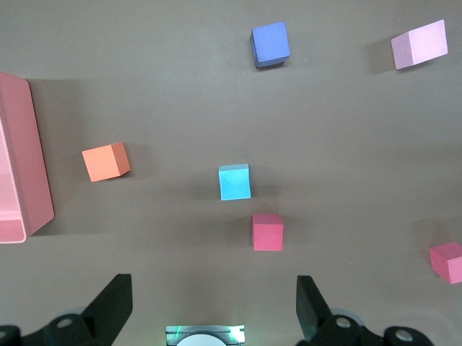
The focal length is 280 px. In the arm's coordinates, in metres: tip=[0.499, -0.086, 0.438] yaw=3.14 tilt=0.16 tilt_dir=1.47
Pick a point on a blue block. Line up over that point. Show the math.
Blue block: pixel (233, 176)
Where the gripper would land: (231, 154)
Gap right in the picture ~ 0.005 m
Gap up in the picture ~ -0.032 m
Picture right, in the arm's axes = (cos(yaw), sin(yaw)) = (cos(3.14), sin(3.14)) = (-1.000, 0.002)
Picture up, in the arm's axes = (-sin(yaw), cos(yaw)) = (-0.002, -1.000)
Move = gap right * picture right + gap up * picture up = 0.005 * (-1.000, 0.002) + (-0.032) * (-0.002, -1.000) = (-0.005, 0.032) m
Target = tip + move = (0.499, -0.086) + (-0.005, 0.032) = (0.494, -0.054) m
Length of the move = sqrt((-0.005)**2 + 0.032**2) = 0.032 m
Lined up to begin with (within 0.02 m)? 0.032 >= 0.02, so no
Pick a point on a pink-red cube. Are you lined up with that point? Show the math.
Pink-red cube: pixel (268, 226)
Where the gripper would land: (231, 154)
Gap right in the picture ~ 0.074 m
Gap up in the picture ~ -0.137 m
Picture right, in the arm's axes = (cos(yaw), sin(yaw)) = (cos(3.14), sin(3.14)) = (-1.000, 0.002)
Picture up, in the arm's axes = (-sin(yaw), cos(yaw)) = (-0.002, -1.000)
Move = gap right * picture right + gap up * picture up = 0.074 * (-1.000, 0.002) + (-0.137) * (-0.002, -1.000) = (-0.074, 0.137) m
Target = tip + move = (0.499, -0.086) + (-0.074, 0.137) = (0.425, 0.051) m
Length of the move = sqrt((-0.074)**2 + 0.137**2) = 0.156 m
Lined up (within 0.02 m)? 0.156 >= 0.02, so no
